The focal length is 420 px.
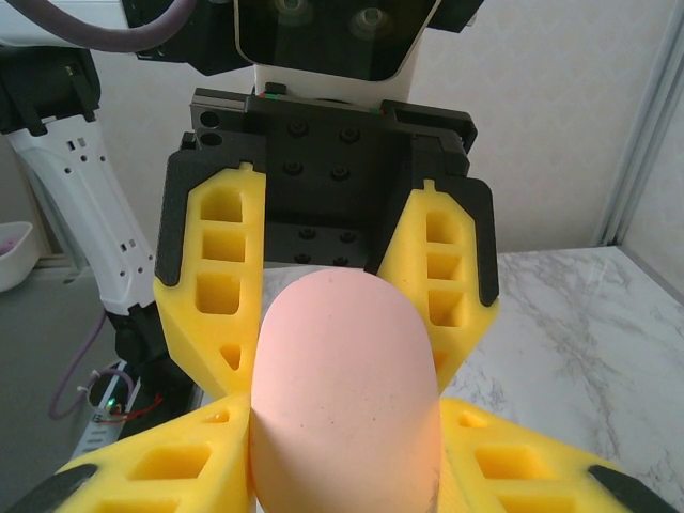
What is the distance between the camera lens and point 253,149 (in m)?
0.124

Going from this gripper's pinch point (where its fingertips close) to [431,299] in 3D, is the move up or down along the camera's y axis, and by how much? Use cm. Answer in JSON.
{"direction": "up", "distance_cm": 2.3}

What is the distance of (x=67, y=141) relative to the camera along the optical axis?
0.344 metres

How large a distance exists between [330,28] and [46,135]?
0.331 meters

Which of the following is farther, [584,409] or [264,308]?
[264,308]

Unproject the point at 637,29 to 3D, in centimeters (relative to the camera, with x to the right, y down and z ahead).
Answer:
(44.6, -34.5, 62.8)

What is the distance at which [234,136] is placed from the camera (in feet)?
0.409

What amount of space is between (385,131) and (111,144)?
692mm

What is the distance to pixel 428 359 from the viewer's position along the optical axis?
0.309 feet

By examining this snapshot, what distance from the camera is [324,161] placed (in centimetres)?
14.3

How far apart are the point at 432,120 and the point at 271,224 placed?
0.070 meters

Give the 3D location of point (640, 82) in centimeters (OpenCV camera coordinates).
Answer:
(48.4, -28.3, 67.3)

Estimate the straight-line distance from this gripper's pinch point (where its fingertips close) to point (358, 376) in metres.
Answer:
0.012

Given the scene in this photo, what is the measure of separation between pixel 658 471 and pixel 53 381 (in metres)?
0.727

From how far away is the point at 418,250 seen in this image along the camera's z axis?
119 mm

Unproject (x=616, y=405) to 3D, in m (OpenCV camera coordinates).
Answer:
(0.324, 0.178, 0.492)

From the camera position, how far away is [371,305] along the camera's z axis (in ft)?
0.323

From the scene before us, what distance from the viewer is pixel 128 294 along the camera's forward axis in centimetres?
41.2

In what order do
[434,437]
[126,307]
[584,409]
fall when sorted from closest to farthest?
1. [434,437]
2. [126,307]
3. [584,409]

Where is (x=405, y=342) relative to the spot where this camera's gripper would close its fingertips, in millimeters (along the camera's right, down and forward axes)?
(13, -16, 1)

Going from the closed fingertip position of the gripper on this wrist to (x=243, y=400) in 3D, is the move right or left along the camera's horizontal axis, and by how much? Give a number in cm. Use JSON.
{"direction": "left", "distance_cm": 2.2}

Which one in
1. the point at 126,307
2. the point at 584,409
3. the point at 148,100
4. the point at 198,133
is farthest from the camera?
the point at 148,100

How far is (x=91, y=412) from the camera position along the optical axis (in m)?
0.513

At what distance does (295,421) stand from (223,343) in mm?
29

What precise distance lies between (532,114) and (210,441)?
0.758m

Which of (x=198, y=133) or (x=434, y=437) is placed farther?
(x=198, y=133)

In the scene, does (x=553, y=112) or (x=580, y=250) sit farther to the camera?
(x=580, y=250)
